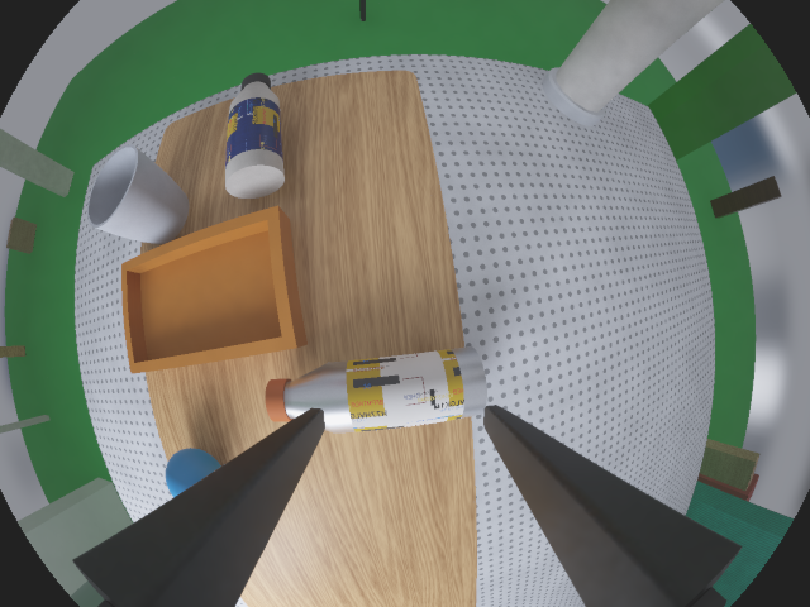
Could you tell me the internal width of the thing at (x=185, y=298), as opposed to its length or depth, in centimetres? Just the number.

8.2

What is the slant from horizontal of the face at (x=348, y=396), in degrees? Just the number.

15

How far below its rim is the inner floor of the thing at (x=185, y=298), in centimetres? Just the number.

1.9

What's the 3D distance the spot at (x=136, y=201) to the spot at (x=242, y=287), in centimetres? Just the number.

11.2

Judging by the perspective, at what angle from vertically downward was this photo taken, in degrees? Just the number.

6

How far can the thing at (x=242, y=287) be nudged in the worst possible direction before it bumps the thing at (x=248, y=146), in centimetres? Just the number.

2.6

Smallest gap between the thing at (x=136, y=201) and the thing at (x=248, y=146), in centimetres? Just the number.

5.5

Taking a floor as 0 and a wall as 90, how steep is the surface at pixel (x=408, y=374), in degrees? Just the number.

38

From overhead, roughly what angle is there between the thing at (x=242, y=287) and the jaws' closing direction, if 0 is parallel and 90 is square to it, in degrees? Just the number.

10

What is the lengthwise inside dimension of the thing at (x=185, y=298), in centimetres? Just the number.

15.5

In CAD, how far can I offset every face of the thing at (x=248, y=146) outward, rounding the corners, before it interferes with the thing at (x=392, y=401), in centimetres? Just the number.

14.3

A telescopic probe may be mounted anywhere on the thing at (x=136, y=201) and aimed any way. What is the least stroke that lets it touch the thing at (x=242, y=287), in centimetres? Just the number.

1.0

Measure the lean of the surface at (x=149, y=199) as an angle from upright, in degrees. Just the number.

2

